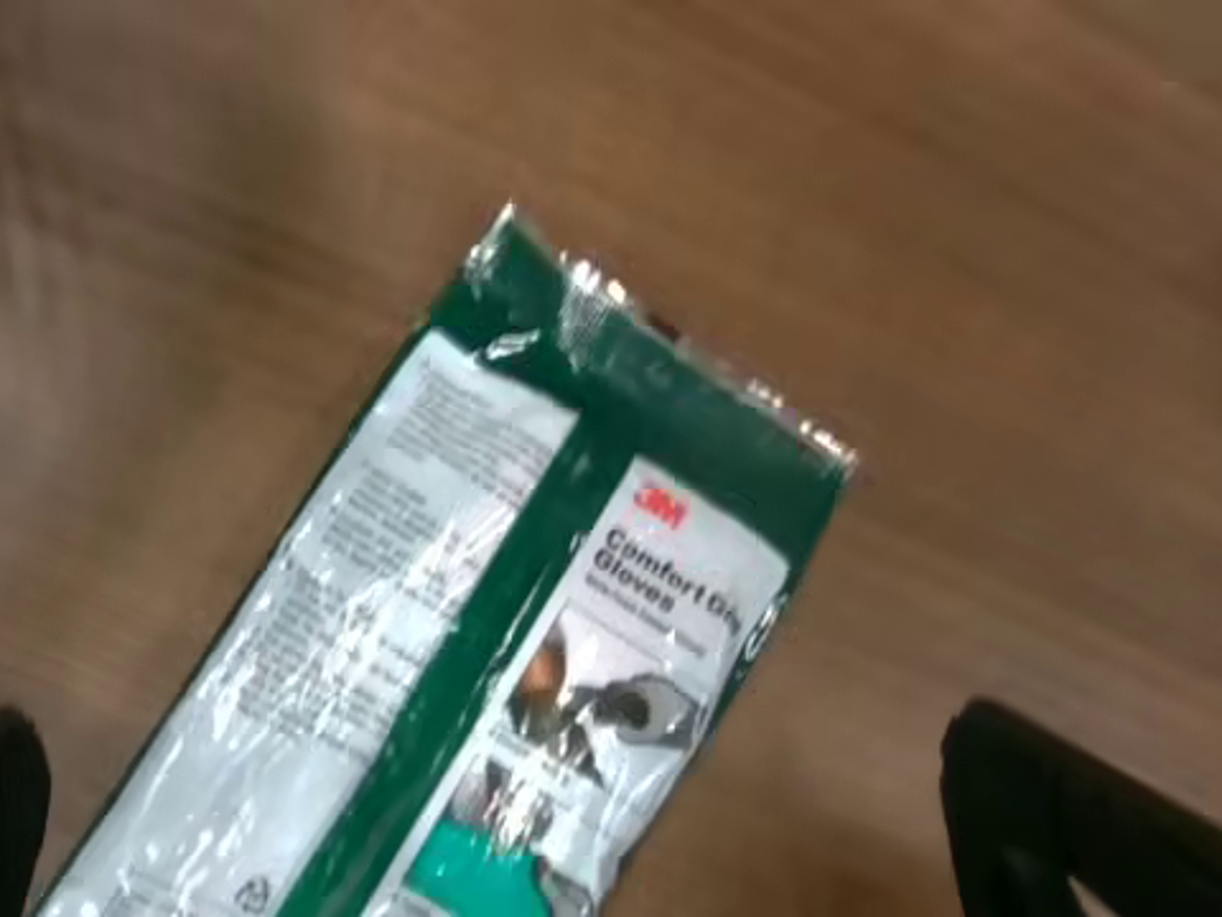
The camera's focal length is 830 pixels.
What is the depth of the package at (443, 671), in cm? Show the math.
Actual size ≈ 12.9 cm
Opposite edges: (271, 559), (655, 809)
Size in pixels = √((655 − 271)² + (809 − 559)²) = 458 px
Depth = focal length × actual size ÷ size in pixels = 830 × 12.9 ÷ 458 = 23.4 cm
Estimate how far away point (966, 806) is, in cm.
9.0
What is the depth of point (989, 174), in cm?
31.0
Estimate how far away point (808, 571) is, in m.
0.266
